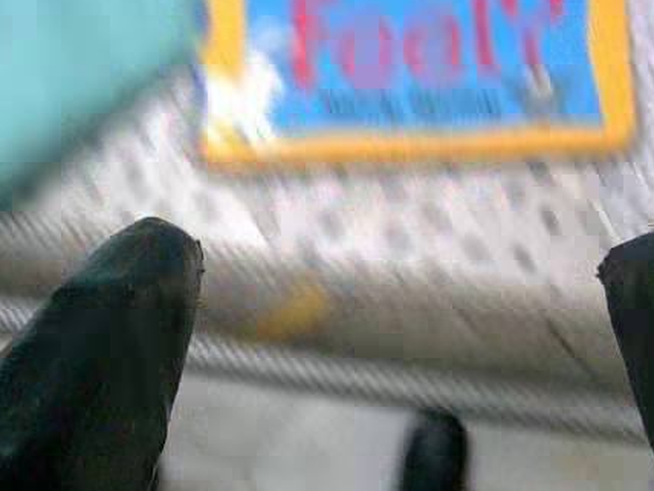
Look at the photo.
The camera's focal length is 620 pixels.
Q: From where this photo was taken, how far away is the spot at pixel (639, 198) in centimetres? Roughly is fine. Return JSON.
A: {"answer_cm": 22}
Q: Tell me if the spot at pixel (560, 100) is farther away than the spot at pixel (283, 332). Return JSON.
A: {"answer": false}
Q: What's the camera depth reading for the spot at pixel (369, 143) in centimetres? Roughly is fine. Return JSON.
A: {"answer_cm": 24}
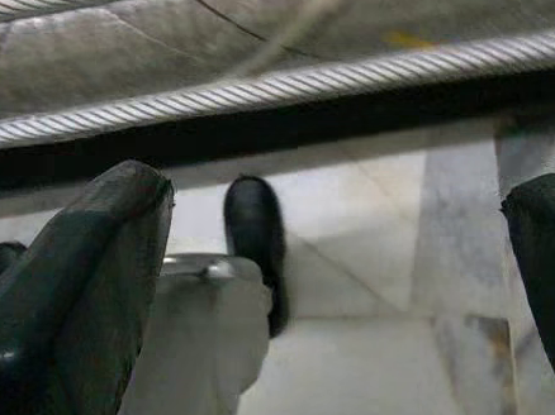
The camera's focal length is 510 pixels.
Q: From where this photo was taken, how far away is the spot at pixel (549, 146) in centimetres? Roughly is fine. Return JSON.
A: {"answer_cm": 61}
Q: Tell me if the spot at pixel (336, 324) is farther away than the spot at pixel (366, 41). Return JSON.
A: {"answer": true}
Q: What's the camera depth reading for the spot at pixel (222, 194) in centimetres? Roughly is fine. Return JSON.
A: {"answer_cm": 65}
